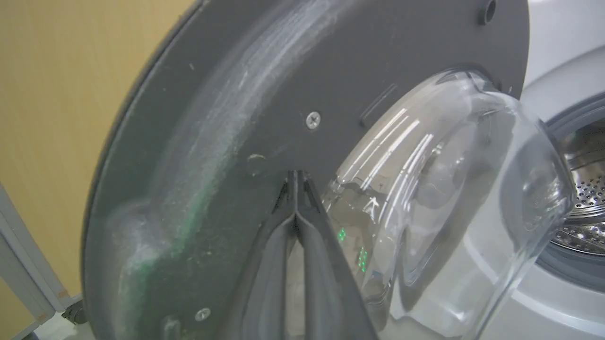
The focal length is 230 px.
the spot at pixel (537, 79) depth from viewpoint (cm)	31.1
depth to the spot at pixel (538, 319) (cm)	39.5
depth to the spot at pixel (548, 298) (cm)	38.8
